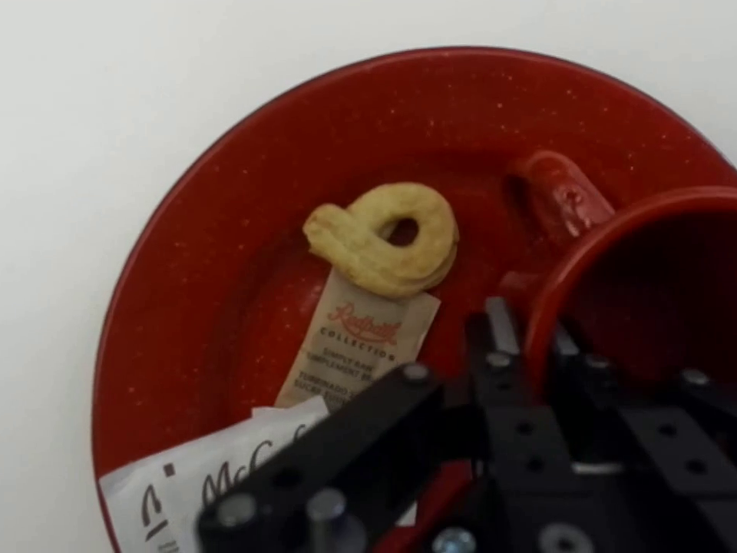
pixel <619, 488> to the brown sugar packet at <355, 337> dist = 0.126 meters
pixel <262, 88> to the mug at <725, 299> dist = 0.172 meters
pixel <152, 455> to pixel <250, 416> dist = 0.034 meters
pixel <43, 281> to pixel <260, 292> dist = 0.080 meters
the mug at <725, 299> distance from lens = 0.161 meters
camera depth of pixel <43, 281> = 0.215 meters
